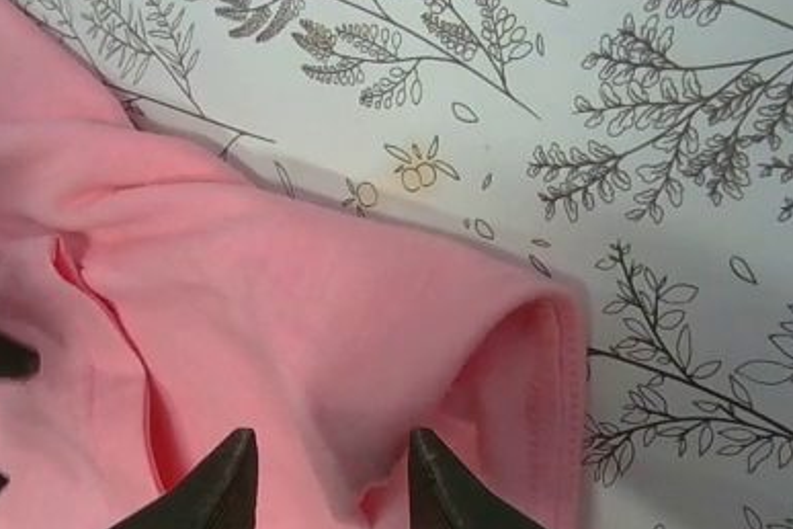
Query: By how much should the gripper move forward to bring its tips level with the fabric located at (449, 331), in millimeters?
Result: Close to 16 mm.
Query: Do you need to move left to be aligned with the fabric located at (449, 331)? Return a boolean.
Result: false
